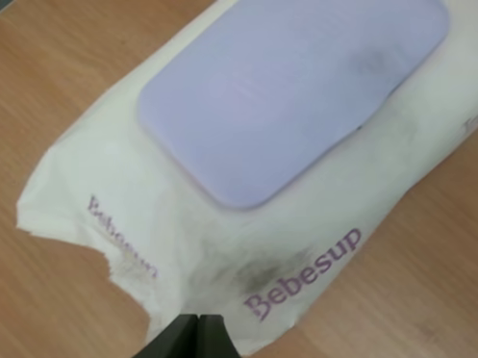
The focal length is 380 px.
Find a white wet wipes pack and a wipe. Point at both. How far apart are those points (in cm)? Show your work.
White wet wipes pack: at (242, 245), depth ~ 13.0 cm
Wipe: at (108, 191), depth ~ 14.4 cm
Offset in the image plane ~ 5.5 cm
Depth offset = 14.4 - 13.0 = 1.4 cm
Distance = sqrt(offset in the image plane**2 + depth offset**2) = sqrt(5.5**2 + 1.4**2) = 5.7 cm
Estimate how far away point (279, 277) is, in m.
0.136
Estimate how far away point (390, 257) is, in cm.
18.9
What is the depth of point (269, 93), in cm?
12.8
